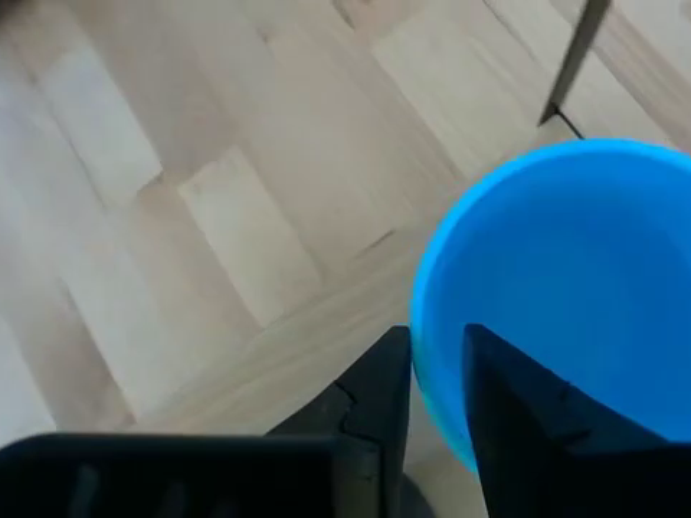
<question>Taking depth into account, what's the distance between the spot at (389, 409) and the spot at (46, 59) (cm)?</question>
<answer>About 37.0 centimetres</answer>
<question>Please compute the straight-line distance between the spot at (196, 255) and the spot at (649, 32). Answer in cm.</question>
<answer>About 27.7 centimetres</answer>
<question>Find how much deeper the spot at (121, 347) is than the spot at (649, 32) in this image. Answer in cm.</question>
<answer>About 6.2 centimetres</answer>
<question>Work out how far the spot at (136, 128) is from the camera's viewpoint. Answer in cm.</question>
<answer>About 30.5 centimetres</answer>
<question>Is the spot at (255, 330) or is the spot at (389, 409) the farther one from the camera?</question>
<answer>The spot at (255, 330)</answer>
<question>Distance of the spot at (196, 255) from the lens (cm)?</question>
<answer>About 28.2 centimetres</answer>
